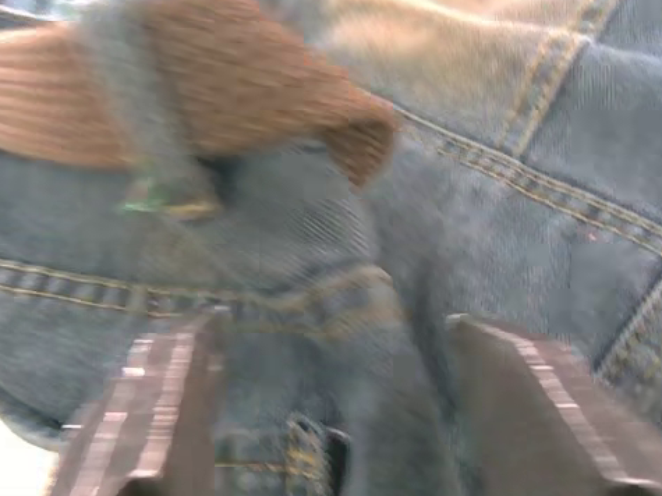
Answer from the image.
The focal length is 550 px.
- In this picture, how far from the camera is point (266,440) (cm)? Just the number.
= 11.8
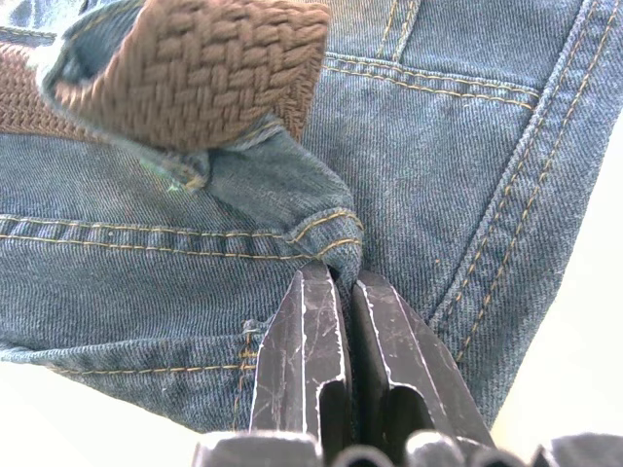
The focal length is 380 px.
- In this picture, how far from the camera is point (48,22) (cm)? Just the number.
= 17.0
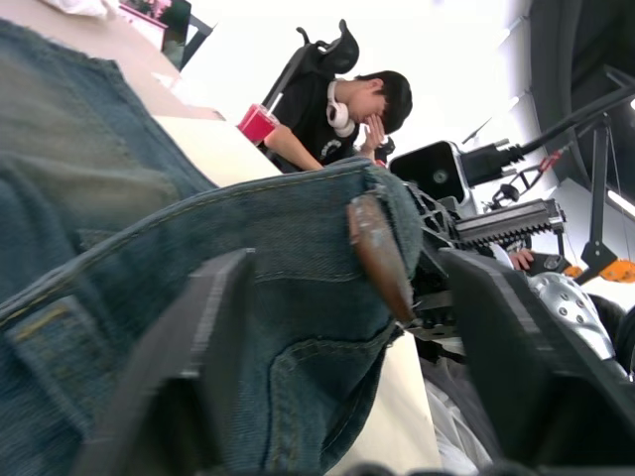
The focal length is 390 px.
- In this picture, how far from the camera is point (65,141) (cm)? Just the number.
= 23.5
